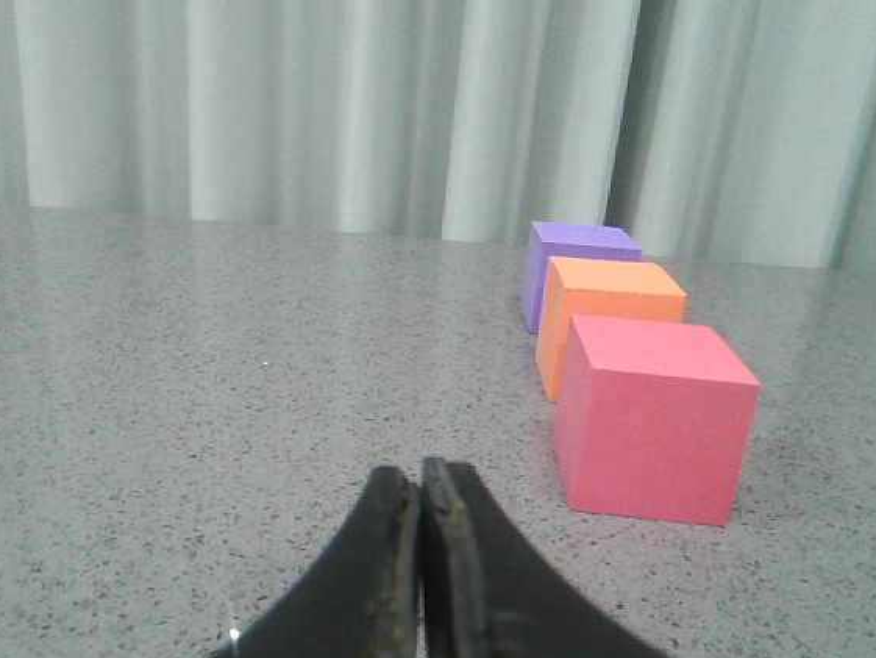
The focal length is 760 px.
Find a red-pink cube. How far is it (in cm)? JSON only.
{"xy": [655, 414], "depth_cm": 28.1}
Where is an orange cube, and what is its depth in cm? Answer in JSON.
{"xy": [581, 285], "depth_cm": 37.5}
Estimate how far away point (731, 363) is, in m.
0.29
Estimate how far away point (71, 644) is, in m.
0.21
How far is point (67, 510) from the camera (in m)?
0.27
